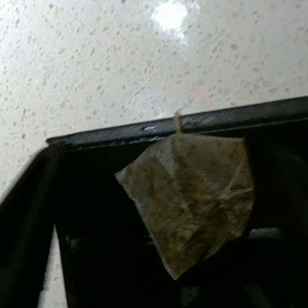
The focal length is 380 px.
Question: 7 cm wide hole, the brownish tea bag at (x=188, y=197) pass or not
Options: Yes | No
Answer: Yes

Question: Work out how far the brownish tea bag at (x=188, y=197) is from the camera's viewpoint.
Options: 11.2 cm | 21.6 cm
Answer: 11.2 cm

